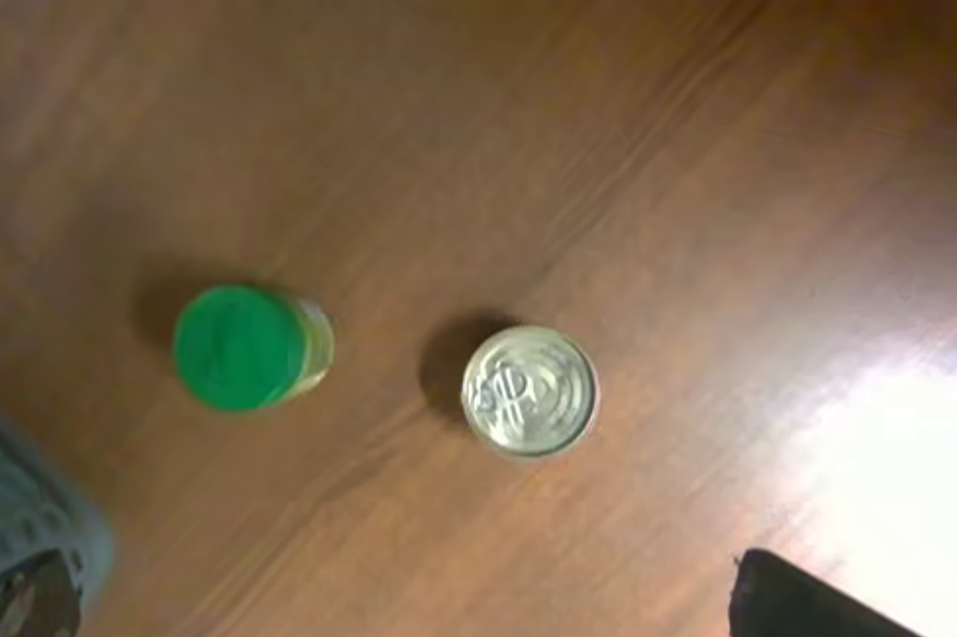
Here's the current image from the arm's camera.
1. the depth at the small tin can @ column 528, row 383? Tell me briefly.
Close to 36.1 centimetres.
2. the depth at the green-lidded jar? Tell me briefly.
Close to 32.8 centimetres.
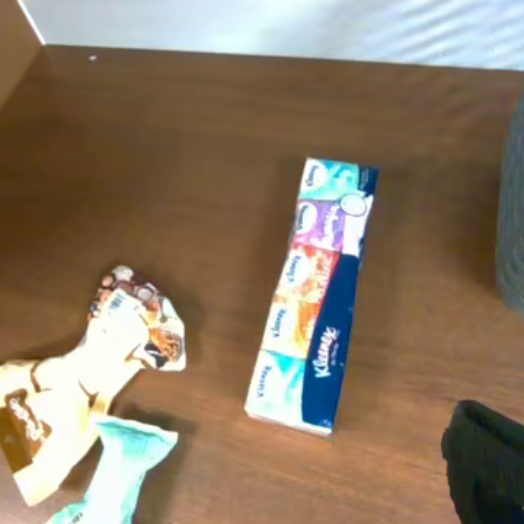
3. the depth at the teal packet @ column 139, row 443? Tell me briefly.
Close to 42.9 centimetres.
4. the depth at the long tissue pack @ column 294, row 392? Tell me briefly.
Close to 39.4 centimetres.
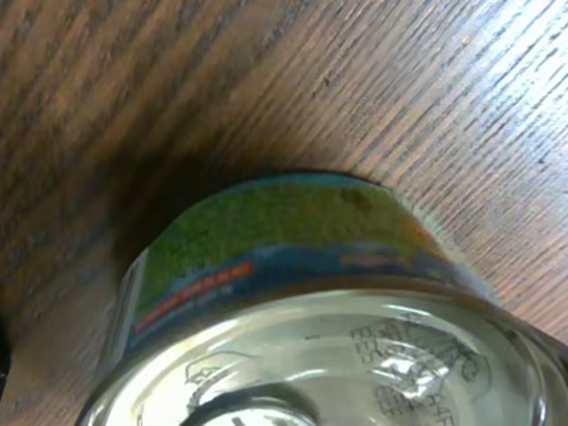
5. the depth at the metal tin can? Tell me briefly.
Close to 5.9 centimetres.
